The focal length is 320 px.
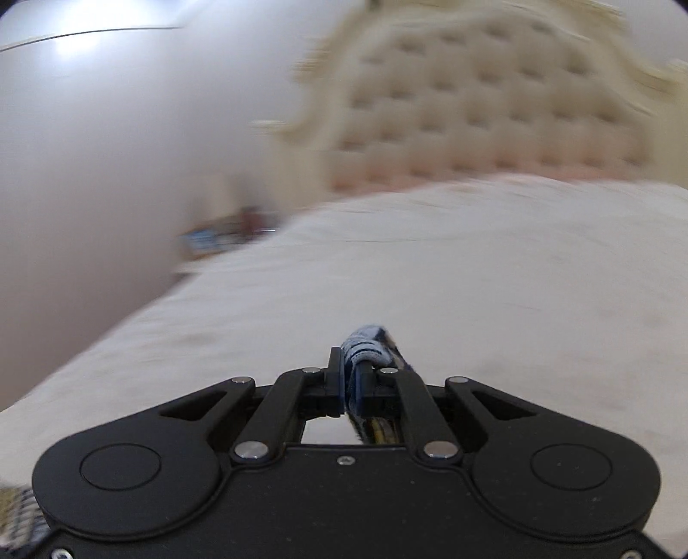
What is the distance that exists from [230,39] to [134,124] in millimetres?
661

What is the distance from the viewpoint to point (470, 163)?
3.076 feet

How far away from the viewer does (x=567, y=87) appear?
65.9 cm

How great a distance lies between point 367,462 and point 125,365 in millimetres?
727

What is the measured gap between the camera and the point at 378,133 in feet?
3.440

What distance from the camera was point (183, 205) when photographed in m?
1.400

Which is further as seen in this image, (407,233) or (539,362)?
(407,233)

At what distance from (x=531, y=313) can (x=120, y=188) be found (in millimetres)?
1543

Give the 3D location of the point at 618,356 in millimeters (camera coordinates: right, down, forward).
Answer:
(353, 91, 300)

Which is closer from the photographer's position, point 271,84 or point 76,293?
point 76,293

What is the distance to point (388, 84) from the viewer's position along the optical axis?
94.5 cm

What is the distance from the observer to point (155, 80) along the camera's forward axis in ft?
3.917

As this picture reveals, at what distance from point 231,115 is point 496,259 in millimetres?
1461

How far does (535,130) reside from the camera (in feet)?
2.563

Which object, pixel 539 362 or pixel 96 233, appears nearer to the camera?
pixel 539 362

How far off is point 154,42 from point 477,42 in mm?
1614

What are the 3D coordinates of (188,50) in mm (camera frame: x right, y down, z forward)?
(-910, -1354, 1317)

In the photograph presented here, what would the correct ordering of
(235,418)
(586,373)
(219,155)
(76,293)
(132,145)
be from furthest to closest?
1. (219,155)
2. (132,145)
3. (76,293)
4. (586,373)
5. (235,418)

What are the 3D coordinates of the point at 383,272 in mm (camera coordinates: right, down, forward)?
(80, -30, 698)

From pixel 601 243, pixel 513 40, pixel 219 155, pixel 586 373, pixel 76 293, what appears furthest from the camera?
pixel 219 155

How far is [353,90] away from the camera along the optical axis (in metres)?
1.018

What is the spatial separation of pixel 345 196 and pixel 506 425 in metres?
1.221

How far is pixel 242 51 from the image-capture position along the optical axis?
1.240m
